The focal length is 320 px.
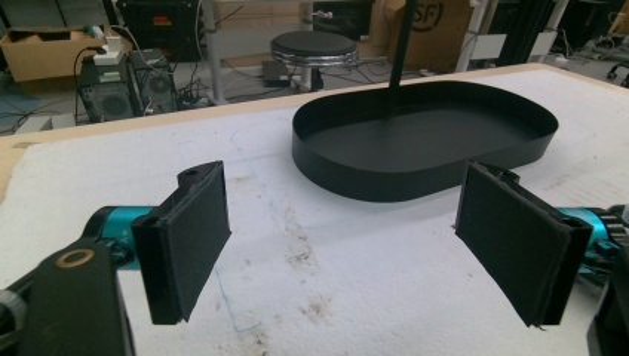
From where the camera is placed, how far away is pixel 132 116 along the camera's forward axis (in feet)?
4.157

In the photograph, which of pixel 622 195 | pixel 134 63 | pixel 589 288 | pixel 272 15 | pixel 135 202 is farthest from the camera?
pixel 272 15

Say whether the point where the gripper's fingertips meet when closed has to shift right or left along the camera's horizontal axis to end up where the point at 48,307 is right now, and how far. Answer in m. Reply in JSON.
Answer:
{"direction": "left", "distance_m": 0.052}

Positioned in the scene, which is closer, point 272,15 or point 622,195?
point 622,195

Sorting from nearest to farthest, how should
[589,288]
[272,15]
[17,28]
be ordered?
[589,288] < [272,15] < [17,28]

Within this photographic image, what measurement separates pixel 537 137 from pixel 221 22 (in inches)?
64.18

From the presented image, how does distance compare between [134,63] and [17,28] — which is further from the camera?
[17,28]

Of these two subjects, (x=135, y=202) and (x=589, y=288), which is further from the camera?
(x=135, y=202)

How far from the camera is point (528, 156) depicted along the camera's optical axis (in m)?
0.314

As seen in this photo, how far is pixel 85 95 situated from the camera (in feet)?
3.817

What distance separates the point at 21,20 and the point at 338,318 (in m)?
2.956

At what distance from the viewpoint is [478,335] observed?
17.5 centimetres

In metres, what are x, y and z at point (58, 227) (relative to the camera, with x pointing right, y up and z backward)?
(-0.180, -0.035, -0.224)

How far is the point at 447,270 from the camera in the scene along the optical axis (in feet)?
0.690

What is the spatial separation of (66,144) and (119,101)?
1.069m

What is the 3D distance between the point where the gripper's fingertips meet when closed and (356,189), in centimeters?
14.6

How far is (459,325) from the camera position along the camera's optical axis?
180 mm

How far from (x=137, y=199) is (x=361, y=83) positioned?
218.1cm

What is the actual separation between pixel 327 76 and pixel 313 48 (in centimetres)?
129.9

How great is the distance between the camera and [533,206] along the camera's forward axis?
0.237 feet

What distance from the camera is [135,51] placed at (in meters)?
1.471

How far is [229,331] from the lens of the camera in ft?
0.561

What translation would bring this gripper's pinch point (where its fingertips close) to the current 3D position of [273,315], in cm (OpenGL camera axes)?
(-3.3, -6.9, -6.6)

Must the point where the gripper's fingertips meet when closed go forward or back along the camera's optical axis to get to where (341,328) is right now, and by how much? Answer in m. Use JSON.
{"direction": "forward", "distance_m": 0.062}

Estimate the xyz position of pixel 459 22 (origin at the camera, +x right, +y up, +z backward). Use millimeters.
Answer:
(1092, 1174, -2419)

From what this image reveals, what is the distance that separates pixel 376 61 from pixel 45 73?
7.684ft

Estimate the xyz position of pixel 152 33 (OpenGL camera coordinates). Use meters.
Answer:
(-1.100, 0.979, -2.161)
